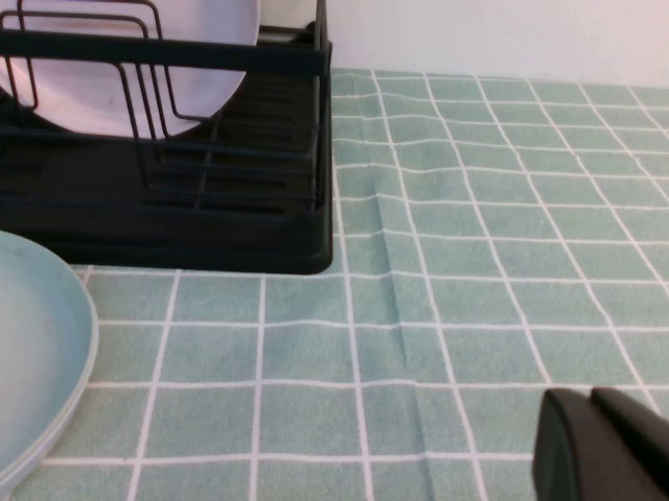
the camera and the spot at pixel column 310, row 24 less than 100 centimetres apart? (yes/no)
Yes.

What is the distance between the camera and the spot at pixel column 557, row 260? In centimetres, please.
42.1

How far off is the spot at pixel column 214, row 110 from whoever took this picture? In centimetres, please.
45.7

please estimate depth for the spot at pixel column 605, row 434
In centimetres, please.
9.4

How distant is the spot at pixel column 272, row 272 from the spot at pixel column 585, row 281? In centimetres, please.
20.0

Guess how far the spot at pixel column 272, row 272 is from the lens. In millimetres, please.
381

